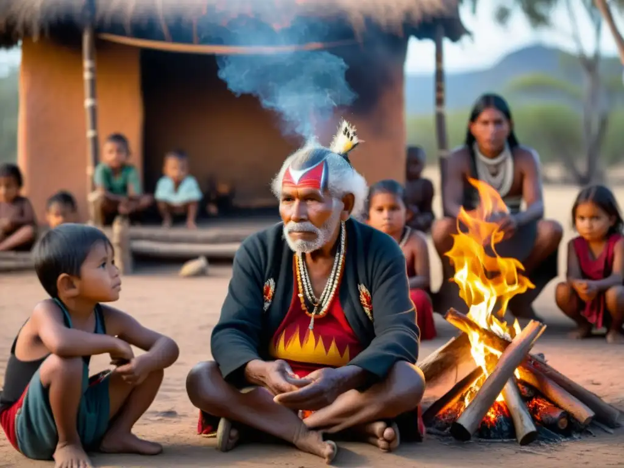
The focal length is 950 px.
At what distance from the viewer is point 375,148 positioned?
11.5 meters

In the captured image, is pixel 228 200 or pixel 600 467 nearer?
pixel 600 467

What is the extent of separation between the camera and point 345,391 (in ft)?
12.5

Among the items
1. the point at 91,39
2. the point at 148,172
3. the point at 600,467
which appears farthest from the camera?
the point at 148,172

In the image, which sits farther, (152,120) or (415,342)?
(152,120)

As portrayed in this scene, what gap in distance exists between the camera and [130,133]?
11.1 m

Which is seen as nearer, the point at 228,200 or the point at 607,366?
the point at 607,366

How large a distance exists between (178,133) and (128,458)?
31.5 feet

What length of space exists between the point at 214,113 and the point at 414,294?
7.44 m

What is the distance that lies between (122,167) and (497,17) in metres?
22.5

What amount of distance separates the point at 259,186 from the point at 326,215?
30.9ft

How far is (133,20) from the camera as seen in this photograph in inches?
393

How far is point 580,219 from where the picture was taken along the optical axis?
646 centimetres

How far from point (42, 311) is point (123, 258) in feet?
20.7

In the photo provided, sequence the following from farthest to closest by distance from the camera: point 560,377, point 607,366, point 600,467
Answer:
point 607,366 > point 560,377 > point 600,467

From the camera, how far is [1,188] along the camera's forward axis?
32.7ft

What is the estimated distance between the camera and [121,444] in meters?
3.77

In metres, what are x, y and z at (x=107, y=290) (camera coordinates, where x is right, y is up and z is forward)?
(-0.80, -0.22, 3.69)

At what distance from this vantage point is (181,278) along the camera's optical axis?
9602mm

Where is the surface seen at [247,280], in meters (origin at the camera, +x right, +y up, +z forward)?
(-0.27, -0.20, 4.05)

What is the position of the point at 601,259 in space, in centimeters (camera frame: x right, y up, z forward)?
(197, -18, 645)

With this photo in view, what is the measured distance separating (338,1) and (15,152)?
2811 cm

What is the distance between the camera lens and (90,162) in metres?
10.3
